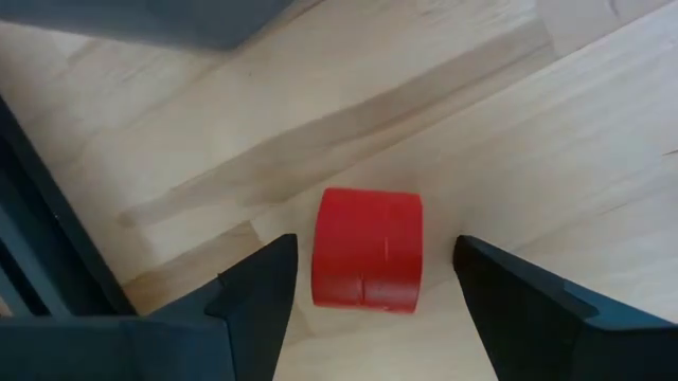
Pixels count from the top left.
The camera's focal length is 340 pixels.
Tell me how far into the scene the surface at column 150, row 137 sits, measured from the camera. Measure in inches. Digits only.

4.5

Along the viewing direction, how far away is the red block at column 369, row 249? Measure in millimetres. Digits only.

97

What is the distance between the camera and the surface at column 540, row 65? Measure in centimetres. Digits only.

10.3

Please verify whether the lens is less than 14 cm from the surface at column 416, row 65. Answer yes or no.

Yes.

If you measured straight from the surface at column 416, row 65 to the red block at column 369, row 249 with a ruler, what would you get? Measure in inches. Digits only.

2.3

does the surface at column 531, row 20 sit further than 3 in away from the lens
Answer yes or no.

Yes.

